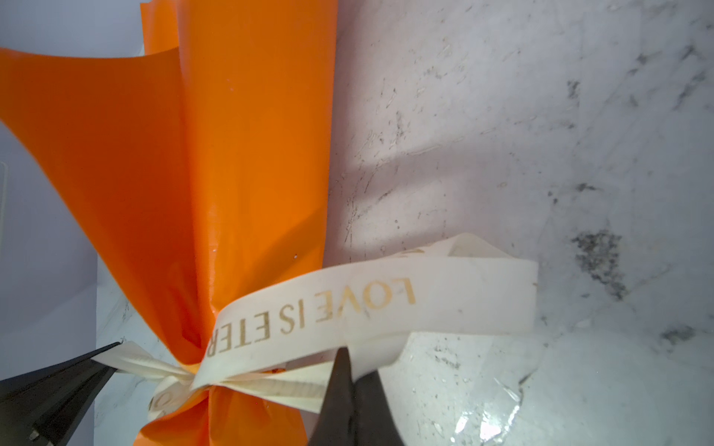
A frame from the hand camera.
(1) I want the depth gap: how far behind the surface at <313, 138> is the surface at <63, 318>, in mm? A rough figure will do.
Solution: 355 millimeters
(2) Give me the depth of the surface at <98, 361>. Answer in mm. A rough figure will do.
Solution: 202 millimeters
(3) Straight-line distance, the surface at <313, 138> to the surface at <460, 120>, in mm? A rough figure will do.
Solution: 83 millimeters
